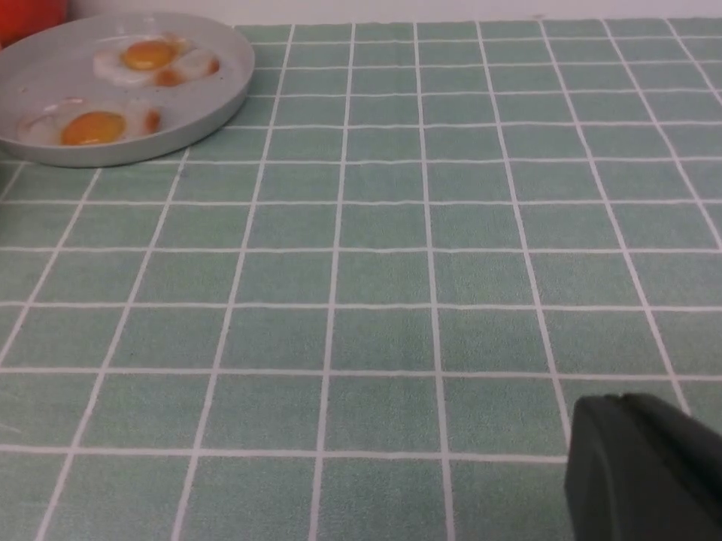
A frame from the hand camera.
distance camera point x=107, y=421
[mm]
Its depth is about 279 millimeters.
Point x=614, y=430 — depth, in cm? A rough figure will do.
Depth: 10 centimeters.
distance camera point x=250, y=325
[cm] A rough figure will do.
That's 32 centimeters.
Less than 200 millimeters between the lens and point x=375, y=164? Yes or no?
No
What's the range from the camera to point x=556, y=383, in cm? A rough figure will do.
Estimated at 28 centimeters.
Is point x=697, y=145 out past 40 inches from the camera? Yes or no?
No
